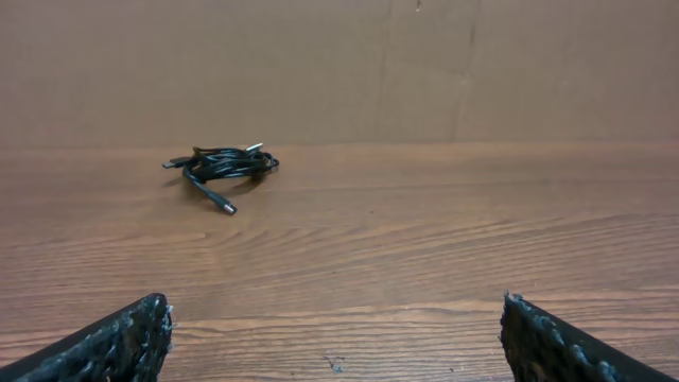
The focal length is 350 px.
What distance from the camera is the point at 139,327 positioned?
8.0cm

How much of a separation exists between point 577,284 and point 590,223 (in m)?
0.132

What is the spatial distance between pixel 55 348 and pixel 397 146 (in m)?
0.581

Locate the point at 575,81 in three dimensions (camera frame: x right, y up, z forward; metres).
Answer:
(0.424, 0.200, 0.615)

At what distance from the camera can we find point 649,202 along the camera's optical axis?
47.5cm

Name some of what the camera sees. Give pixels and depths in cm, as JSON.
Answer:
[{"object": "cardboard wall", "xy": [446, 64], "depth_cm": 57.7}]

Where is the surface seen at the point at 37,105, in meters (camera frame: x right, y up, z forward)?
(-0.474, 0.136, 0.535)

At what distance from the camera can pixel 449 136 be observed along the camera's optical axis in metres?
0.638

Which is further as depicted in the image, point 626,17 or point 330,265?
point 626,17

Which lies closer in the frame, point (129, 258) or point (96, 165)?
point (129, 258)

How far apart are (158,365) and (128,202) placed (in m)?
0.414

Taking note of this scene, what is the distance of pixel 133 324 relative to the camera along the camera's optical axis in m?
0.078

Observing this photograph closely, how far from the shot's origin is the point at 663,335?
0.289 metres

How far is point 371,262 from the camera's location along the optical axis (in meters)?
0.355

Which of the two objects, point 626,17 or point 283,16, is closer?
point 283,16

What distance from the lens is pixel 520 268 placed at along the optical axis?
35.3 centimetres

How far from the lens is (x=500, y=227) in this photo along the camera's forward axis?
415mm

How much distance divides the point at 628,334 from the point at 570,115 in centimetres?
48.4
